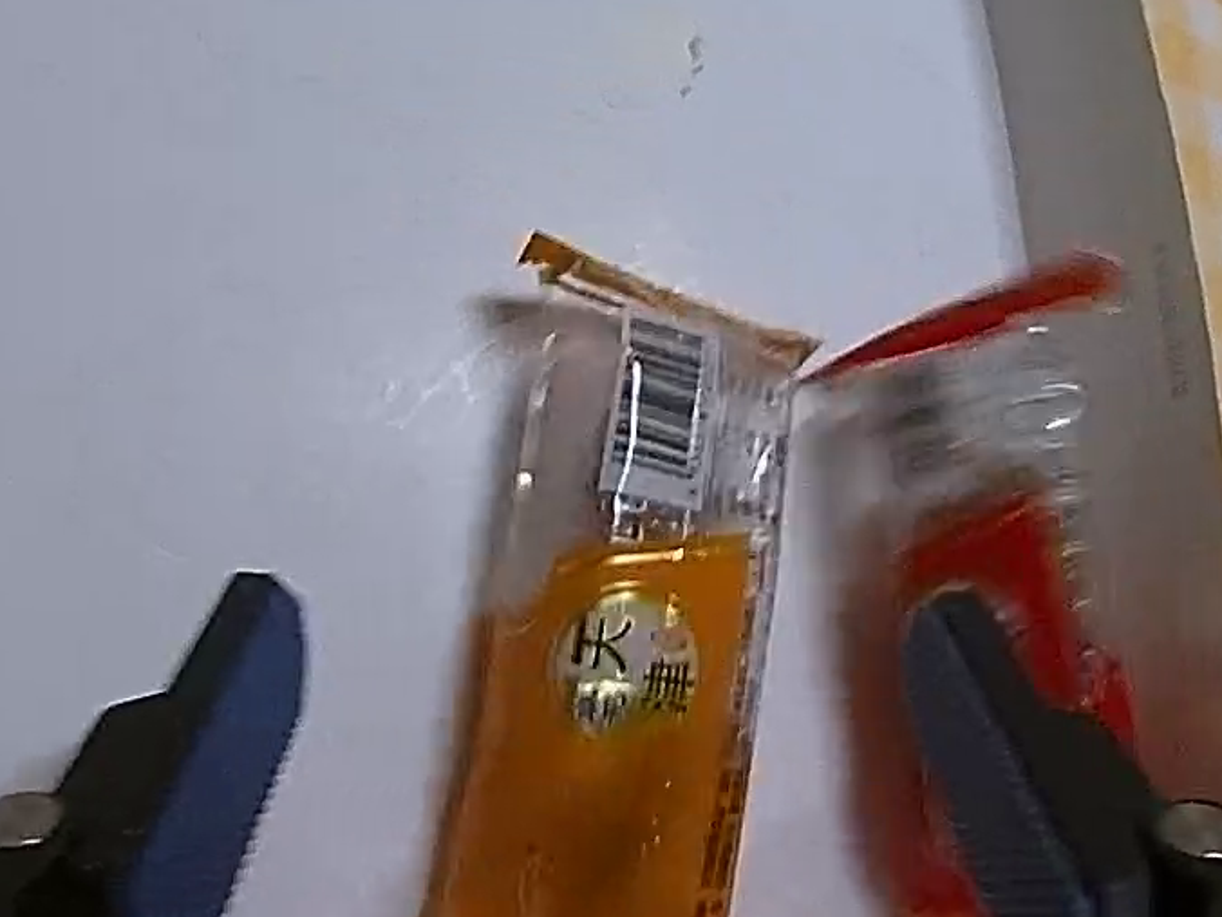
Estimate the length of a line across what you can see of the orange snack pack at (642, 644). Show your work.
True span ≈ 4.5 cm
Edge pixels: (483, 616), (759, 665)
Span in pixels = √((759 - 483)² + (665 - 616)²) = 280 px
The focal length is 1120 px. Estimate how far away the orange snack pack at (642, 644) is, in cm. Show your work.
Depth = focal length · true span / span in pixels = 1120 · 4.5 / 280 = 18.0 cm
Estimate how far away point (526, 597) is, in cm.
17.2
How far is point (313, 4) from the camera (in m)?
0.215
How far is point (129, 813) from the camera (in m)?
0.076
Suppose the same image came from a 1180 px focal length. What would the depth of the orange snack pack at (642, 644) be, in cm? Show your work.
Depth = focal length · true span / span in pixels = 1180 · 4.5 / 280 = 19.0 cm
